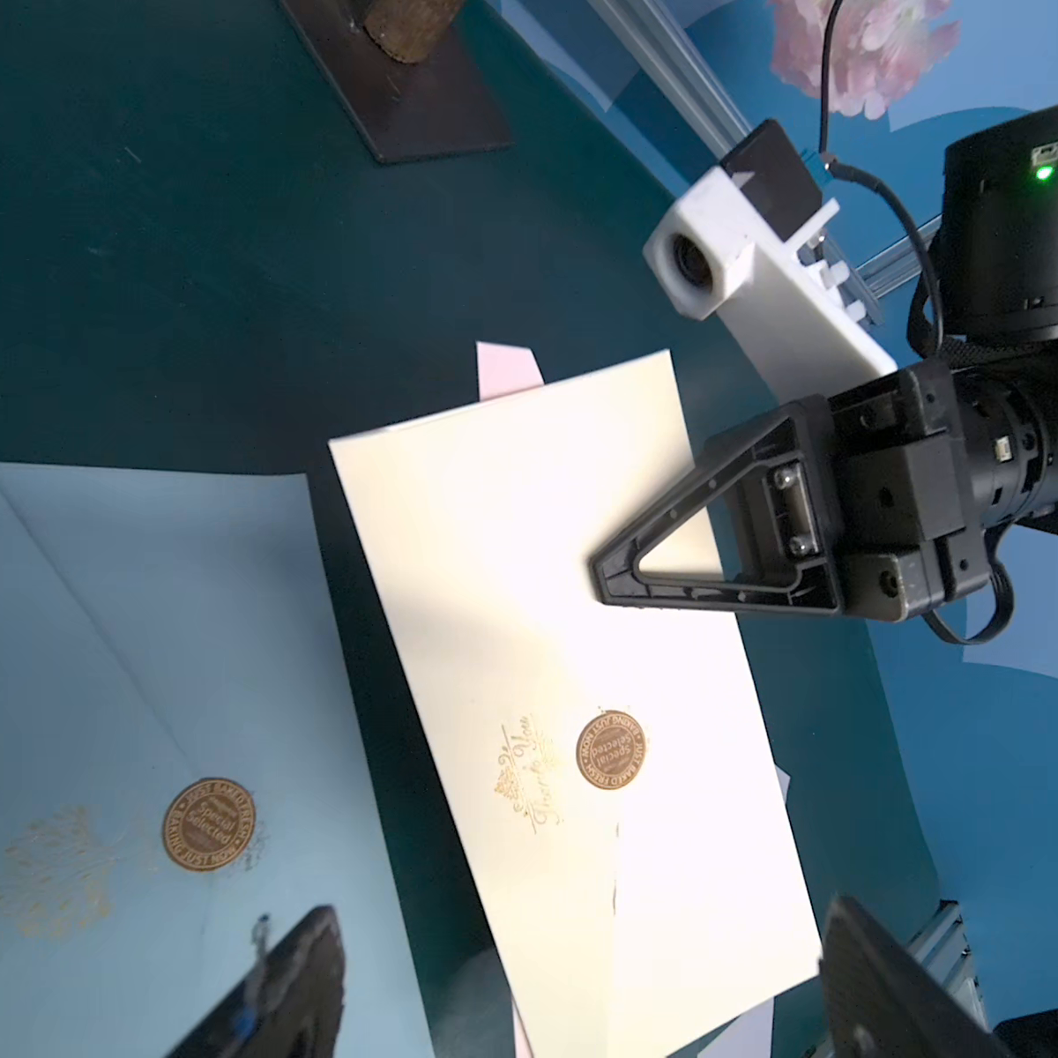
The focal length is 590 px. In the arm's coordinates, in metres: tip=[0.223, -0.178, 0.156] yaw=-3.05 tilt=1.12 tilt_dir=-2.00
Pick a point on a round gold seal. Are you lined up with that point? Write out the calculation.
Round gold seal: at (204, 828)
Going straight down, the gripper lands at: (253, 891)
Offset right in the picture: about -0.018 m
Offset up in the picture: about 0.017 m
Picture right, in the arm's axes = (cos(yaw), sin(yaw)) = (cos(-3.05), sin(-3.05)) = (-0.996, -0.091)
Picture up, in the arm's axes = (-sin(yaw), cos(yaw)) = (0.091, -0.996)
Move = offset right * picture right + offset up * picture up = -0.018 * (-0.996, -0.091) + 0.017 * (0.091, -0.996) = (0.019, -0.015) m
Target = tip + move = (0.223, -0.178) + (0.019, -0.015) = (0.242, -0.193) m
Distance to move = sqrt(0.019^2 + (-0.015)^2) = 0.024 m
Lined up (within 0.02 m)? 0.024 >= 0.02, so no
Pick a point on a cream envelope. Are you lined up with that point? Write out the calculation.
Cream envelope: at (639, 887)
Going straight down, the gripper lands at: (253, 891)
Offset right in the picture: about 0.090 m
Offset up in the picture: about 0.001 m
Picture right, in the arm's axes = (cos(yaw), sin(yaw)) = (cos(-3.05), sin(-3.05)) = (-0.996, -0.091)
Picture up, in the arm's axes = (-sin(yaw), cos(yaw)) = (0.091, -0.996)
Move = offset right * picture right + offset up * picture up = 0.090 * (-0.996, -0.091) + 0.001 * (0.091, -0.996) = (-0.090, -0.009) m
Target = tip + move = (0.223, -0.178) + (-0.090, -0.009) = (0.133, -0.187) m
Distance to move = sqrt((-0.090)^2 + (-0.009)^2) = 0.090 m
Lined up (within 0.02 m)? 0.090 >= 0.02, so no
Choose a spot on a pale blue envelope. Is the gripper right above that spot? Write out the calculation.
Pale blue envelope: at (129, 655)
Going straight down, the gripper lands at: (253, 891)
Offset right in the picture: about -0.049 m
Offset up in the picture: about 0.061 m
Picture right, in the arm's axes = (cos(yaw), sin(yaw)) = (cos(-3.05), sin(-3.05)) = (-0.996, -0.091)
Picture up, in the arm's axes = (-sin(yaw), cos(yaw)) = (0.091, -0.996)
Move = offset right * picture right + offset up * picture up = -0.049 * (-0.996, -0.091) + 0.061 * (0.091, -0.996) = (0.054, -0.056) m
Target = tip + move = (0.223, -0.178) + (0.054, -0.056) = (0.277, -0.234) m
Distance to move = sqrt(0.054^2 + (-0.056)^2) = 0.078 m
Lined up (within 0.02 m)? 0.078 >= 0.02, so no
